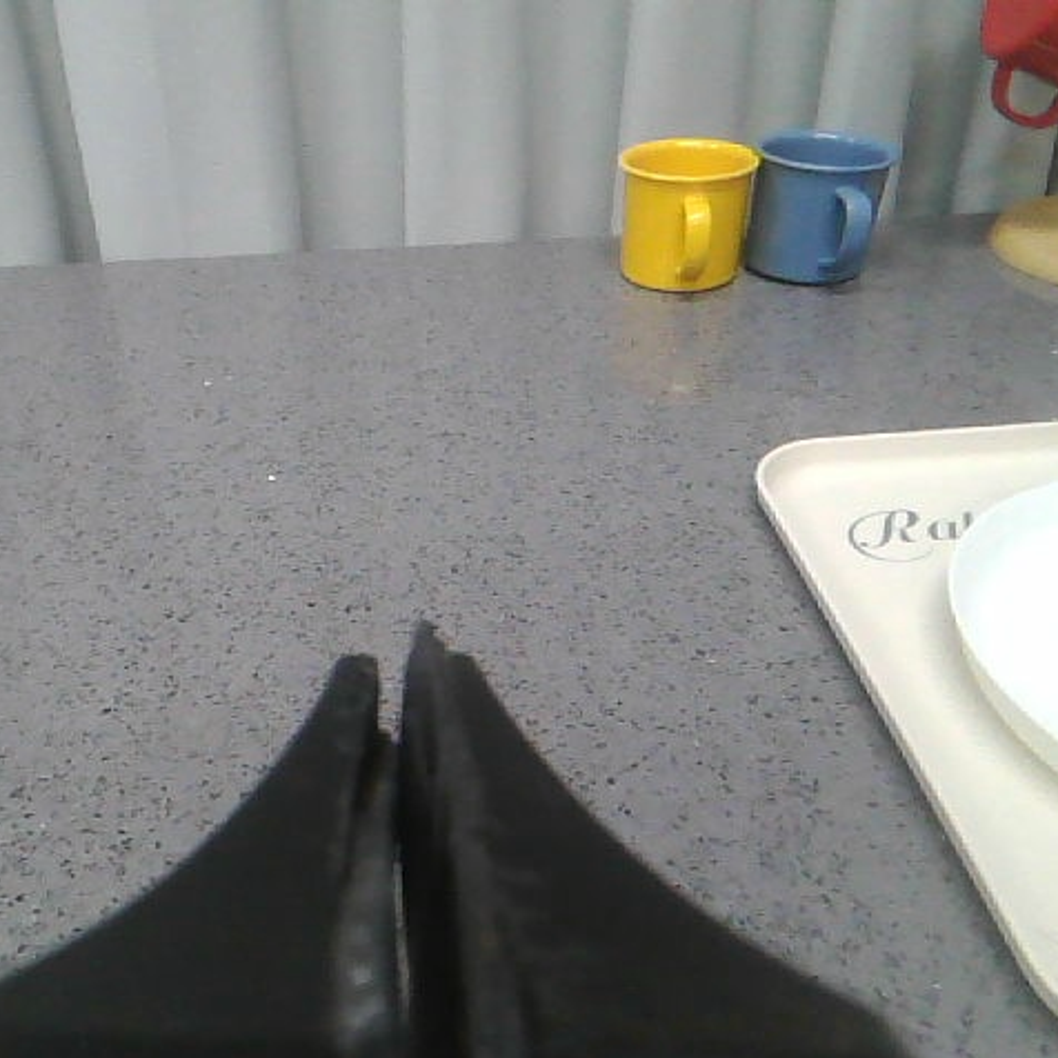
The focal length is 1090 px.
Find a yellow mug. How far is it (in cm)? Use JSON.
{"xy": [687, 183], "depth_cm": 58.3}
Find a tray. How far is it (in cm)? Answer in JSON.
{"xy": [870, 512], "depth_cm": 42.3}
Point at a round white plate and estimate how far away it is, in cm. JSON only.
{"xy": [1034, 579], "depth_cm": 37.4}
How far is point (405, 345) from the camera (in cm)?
58.1
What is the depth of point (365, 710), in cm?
10.9
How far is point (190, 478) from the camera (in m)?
0.473
